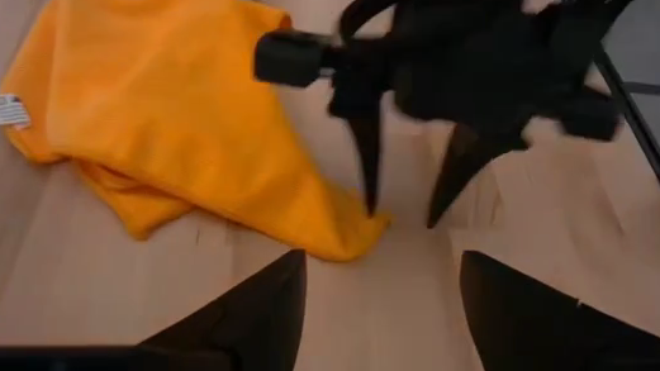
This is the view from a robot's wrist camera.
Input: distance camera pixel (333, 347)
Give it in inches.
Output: 8.5 inches
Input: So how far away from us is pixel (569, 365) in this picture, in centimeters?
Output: 6.0 centimeters
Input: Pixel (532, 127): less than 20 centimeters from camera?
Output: no
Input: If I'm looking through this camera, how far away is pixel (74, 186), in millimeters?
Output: 247 millimeters
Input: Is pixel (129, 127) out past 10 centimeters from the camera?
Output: yes
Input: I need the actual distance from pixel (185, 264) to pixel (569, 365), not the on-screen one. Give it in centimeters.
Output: 20.8 centimeters
